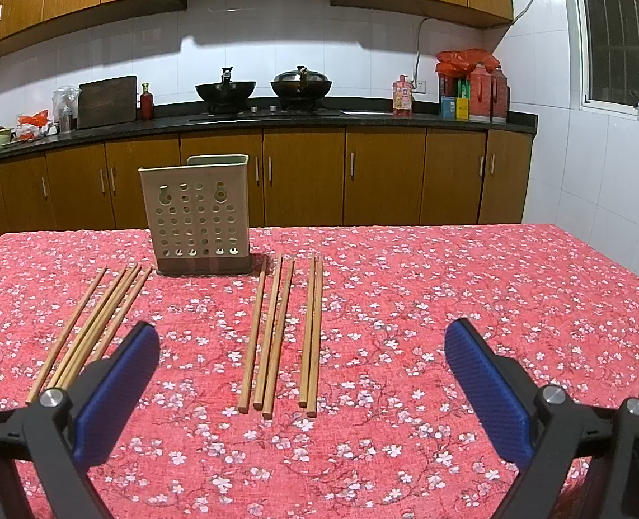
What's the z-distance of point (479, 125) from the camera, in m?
Point (479, 125) sits about 1.598m away.
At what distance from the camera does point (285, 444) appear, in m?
About 0.217m.
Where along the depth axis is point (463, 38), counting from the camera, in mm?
I'd say 1876mm.
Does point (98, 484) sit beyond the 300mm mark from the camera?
no
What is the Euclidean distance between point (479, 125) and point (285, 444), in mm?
I get 1840mm.
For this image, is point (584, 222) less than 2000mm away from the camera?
yes
